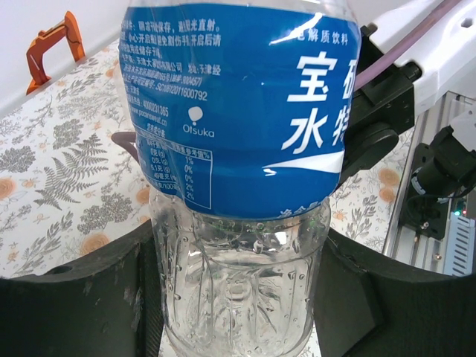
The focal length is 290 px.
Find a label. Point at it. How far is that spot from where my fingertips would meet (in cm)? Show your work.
Where the fingertips would meet: at (237, 215), depth ≈ 14.9 cm
Label: at (240, 100), depth ≈ 5.7 cm
Ahead = object depth - fingertip depth = 5.7 - 14.9 = -9.2 cm
Right of the fingertips ≈ 0.0 cm
Down from the fingertips ≈ -3.4 cm
Total distance = √(ahead² + right² + down²) = √((-9.2)² + 0.0² + (-3.4)²) = 9.8 cm
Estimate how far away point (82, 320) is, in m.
0.063
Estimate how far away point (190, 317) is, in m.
0.103
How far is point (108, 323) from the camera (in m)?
0.074
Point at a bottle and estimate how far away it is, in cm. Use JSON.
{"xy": [240, 85], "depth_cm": 5.6}
